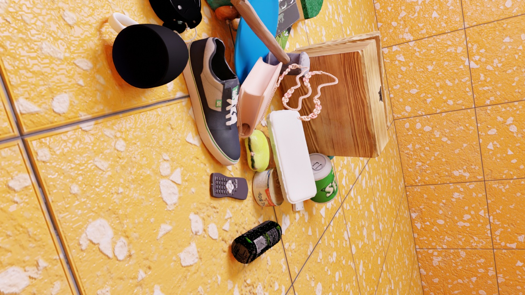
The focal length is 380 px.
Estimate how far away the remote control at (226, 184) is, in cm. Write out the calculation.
Edge pixels: (209, 184), (248, 188)
True size across the view ≈ 7.4 cm
Apparent size = sqrt((248 - 209)^2 + (188 - 184)^2) = 39 px
Depth = focal length * true size / apparent size = 380 * 7.4 / 39 = 72.1 cm
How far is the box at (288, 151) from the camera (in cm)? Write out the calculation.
Edge pixels: (281, 110), (301, 201)
True size across the view ≈ 21.7 cm
Apparent size = sqrt((301 - 281)^2 + (201 - 110)^2) = 93 px
Depth = focal length * true size / apparent size = 380 * 21.7 / 93 = 88.7 cm
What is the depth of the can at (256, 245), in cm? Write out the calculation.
Edge pixels: (233, 256), (281, 227)
True size across the view ≈ 11.1 cm
Apparent size = sqrt((281 - 233)^2 + (256 - 227)^2) = 56 px
Depth = focal length * true size / apparent size = 380 * 11.1 / 56 = 75.3 cm
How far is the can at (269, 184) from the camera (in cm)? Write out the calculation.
Edge pixels: (266, 169), (275, 206)
True size across the view ≈ 8.3 cm
Apparent size = sqrt((275 - 266)^2 + (206 - 169)^2) = 38 px
Depth = focal length * true size / apparent size = 380 * 8.3 / 38 = 83.0 cm
